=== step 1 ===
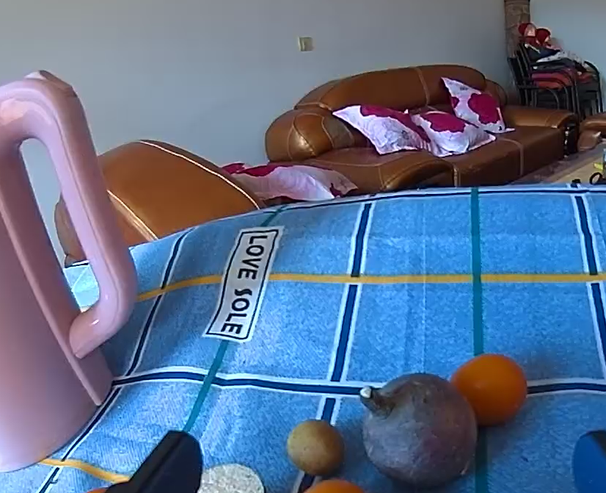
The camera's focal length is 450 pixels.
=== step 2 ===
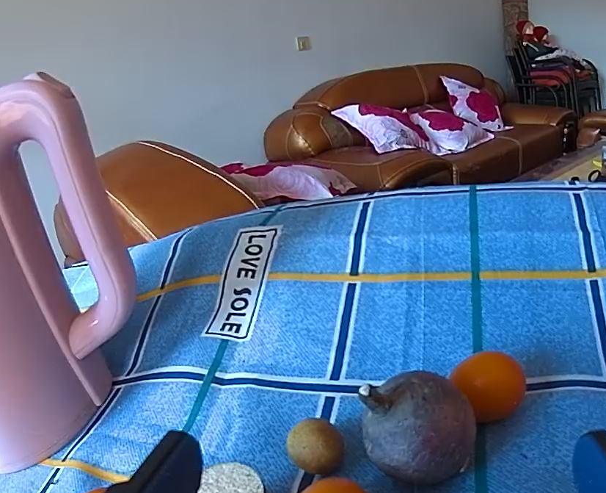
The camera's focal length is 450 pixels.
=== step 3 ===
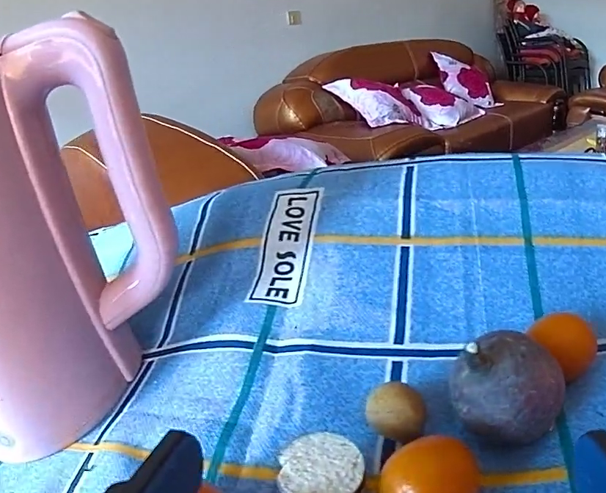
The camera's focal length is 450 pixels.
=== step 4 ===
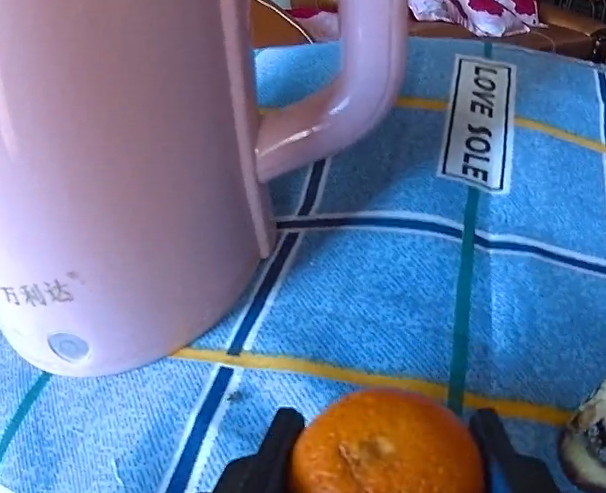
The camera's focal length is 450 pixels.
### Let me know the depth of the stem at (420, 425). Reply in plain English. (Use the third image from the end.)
Seen from the camera, the stem at (420, 425) lies at a depth of 0.153 metres.

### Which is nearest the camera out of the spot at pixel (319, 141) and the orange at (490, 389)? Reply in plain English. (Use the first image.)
Between the orange at (490, 389) and the spot at pixel (319, 141), the nearer to the camera turns out to be the orange at (490, 389).

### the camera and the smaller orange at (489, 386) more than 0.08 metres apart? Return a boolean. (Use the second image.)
True

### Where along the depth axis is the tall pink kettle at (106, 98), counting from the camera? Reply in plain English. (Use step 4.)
The tall pink kettle at (106, 98) has a depth from the camera of 0.108 metres.

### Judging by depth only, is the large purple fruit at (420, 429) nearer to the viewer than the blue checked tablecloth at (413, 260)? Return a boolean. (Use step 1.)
True

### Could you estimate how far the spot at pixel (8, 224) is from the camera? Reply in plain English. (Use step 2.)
Seen from the camera, the spot at pixel (8, 224) lies at a depth of 0.218 metres.

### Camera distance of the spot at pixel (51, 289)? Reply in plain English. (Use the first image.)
The estimated depth of the spot at pixel (51, 289) from the camera is 0.244 metres.

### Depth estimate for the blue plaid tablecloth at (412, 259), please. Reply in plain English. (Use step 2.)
The blue plaid tablecloth at (412, 259) lies at roughly 0.283 metres from the camera.

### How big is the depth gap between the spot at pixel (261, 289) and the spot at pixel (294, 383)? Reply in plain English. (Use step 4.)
Subtracting the depth of the spot at pixel (294, 383) from that of the spot at pixel (261, 289) gives 0.040 metres.

